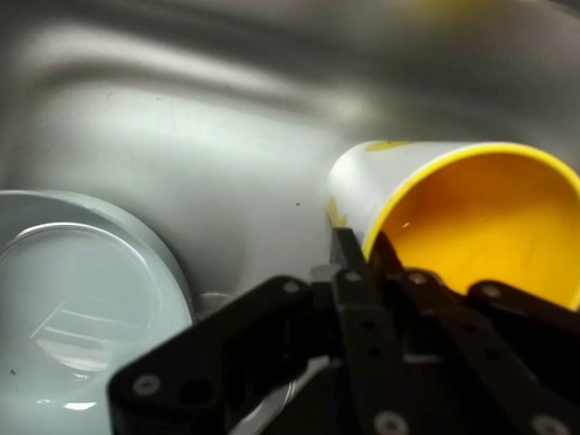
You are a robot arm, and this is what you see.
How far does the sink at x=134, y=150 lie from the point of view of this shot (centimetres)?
28.1 cm

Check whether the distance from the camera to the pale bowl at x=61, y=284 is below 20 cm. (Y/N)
N

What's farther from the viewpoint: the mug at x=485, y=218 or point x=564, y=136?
point x=564, y=136

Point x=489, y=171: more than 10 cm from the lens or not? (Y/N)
Y

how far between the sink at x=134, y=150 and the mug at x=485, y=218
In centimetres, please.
20.8 cm

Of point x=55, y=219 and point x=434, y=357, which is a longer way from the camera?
point x=55, y=219

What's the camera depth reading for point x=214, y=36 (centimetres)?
26.9 cm

